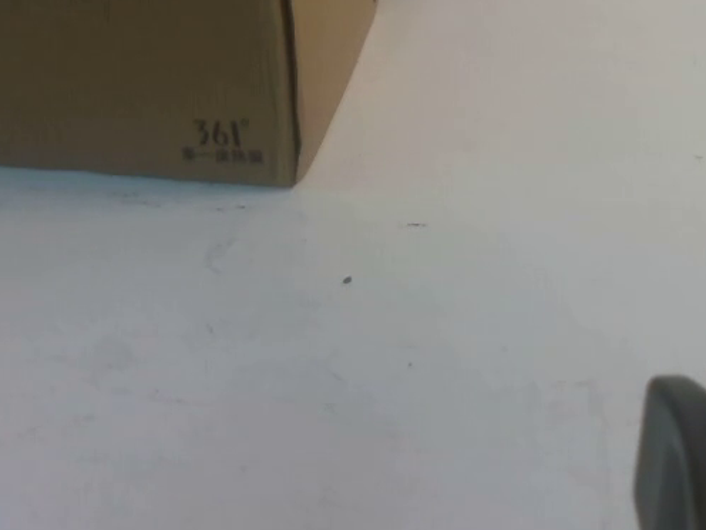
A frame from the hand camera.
### Need depth of the spot at pixel (451, 144) from the camera. [inches]
Approximately 16.6 inches

### Does the spot at pixel (322, 376) fall at a range of less than 6 inches from the camera? Answer yes or no.
No

### Measure the spot at pixel (322, 376) to the spot at pixel (342, 463), straight line. [inches]
Approximately 1.5 inches

### nearer the camera? the spot at pixel (496, 475) or the spot at pixel (236, 314)
The spot at pixel (496, 475)

### If I'm looking through this camera, how far away is the spot at pixel (342, 463)? [inches]
Approximately 10.9 inches

### How far back from the lens is the spot at pixel (292, 124)? [inches]
Approximately 14.8 inches

### How far away from the viewer does the spot at pixel (135, 275) sit? [inches]
Approximately 13.9 inches

